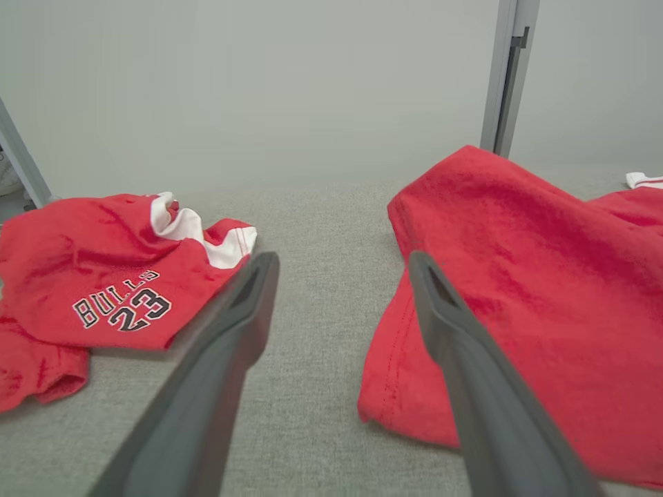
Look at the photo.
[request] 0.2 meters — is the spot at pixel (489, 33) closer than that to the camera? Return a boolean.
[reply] false
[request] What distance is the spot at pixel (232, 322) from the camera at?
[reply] That's 0.079 meters.
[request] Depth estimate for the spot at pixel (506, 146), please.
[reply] Around 0.663 meters.
